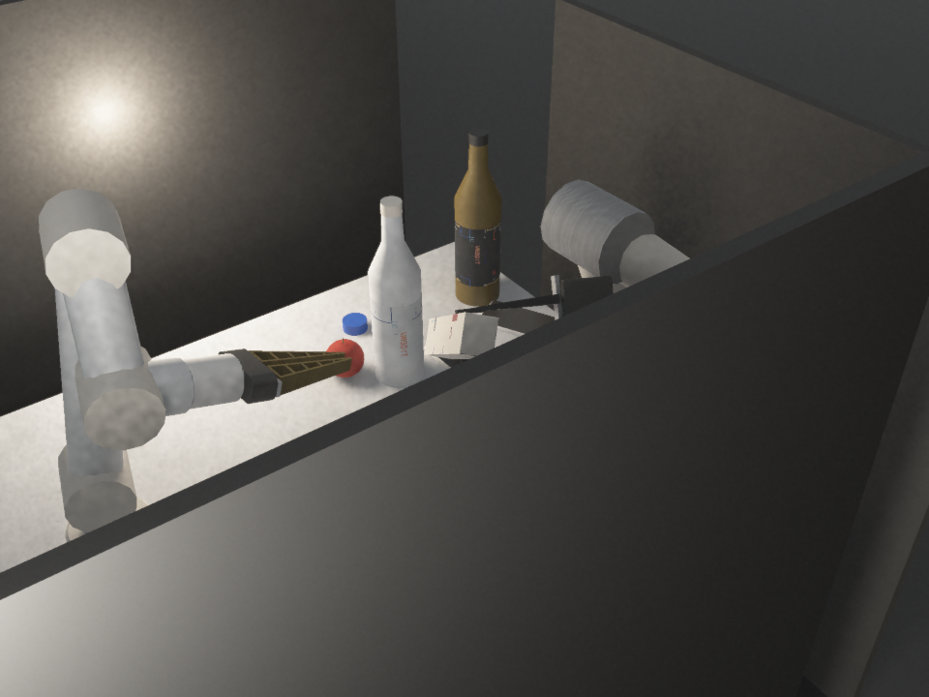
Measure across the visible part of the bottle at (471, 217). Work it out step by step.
Physical size ≈ 7.3 cm
Opposite edges: (455, 217), (500, 217)
Apparent size = 500 - 455 = 45 px
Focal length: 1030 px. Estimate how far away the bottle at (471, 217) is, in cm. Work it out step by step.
Distance from the camera = focal length * physical size / apparent size = 1030 * 7.3 / 45 = 167.1 cm
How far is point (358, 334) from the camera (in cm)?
167.0
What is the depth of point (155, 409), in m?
1.077
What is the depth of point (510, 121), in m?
3.760
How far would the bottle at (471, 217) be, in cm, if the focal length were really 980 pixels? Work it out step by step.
Distance from the camera = focal length * physical size / apparent size = 980 * 7.3 / 45 = 159.0 cm
